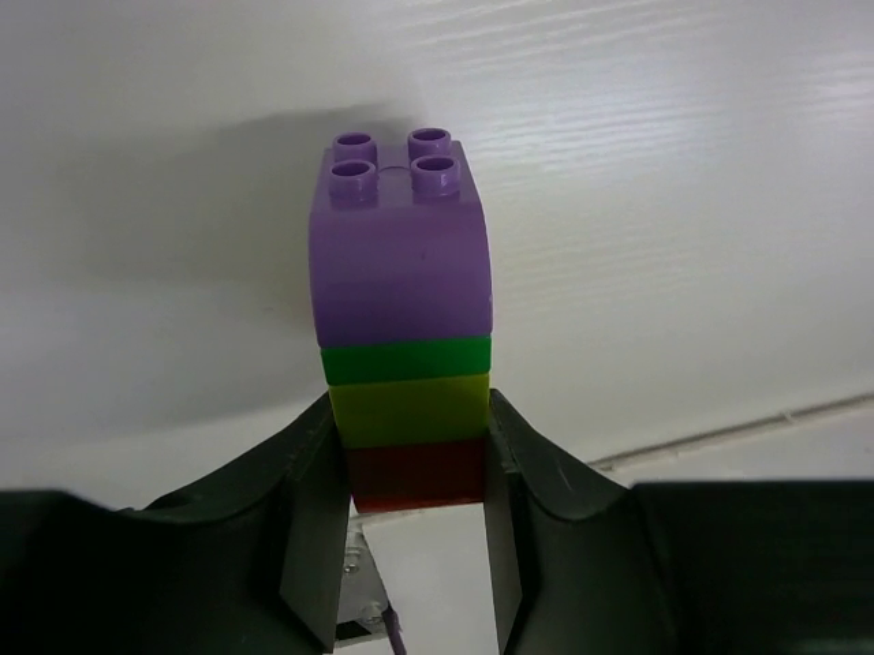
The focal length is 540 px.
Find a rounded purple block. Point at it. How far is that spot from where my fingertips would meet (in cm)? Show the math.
Where the fingertips would meet: at (417, 394), depth ≈ 14.9 cm
Rounded purple block: at (399, 244), depth ≈ 9.3 cm
Forward = object depth − fingertip depth = 9.3 − 14.9 = -5.6 cm
Right of the fingertips ≈ -0.1 cm
Down from the fingertips ≈ -3.3 cm
Total distance = √(forward² + right² + down²) = √((-5.6)² + (-0.1)² + (-3.3)²) = 6.5 cm
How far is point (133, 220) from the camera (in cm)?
14.8
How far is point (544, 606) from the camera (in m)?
0.064
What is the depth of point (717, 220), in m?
0.187
